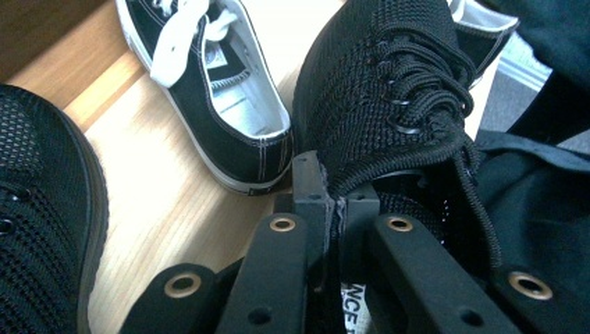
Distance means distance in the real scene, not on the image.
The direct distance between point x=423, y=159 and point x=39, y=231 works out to eight inches.
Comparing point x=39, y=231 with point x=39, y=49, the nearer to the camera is point x=39, y=231.
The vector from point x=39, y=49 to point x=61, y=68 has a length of one inch.
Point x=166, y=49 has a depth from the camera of eight inches.
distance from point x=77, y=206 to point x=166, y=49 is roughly five inches
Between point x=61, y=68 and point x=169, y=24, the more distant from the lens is point x=61, y=68.
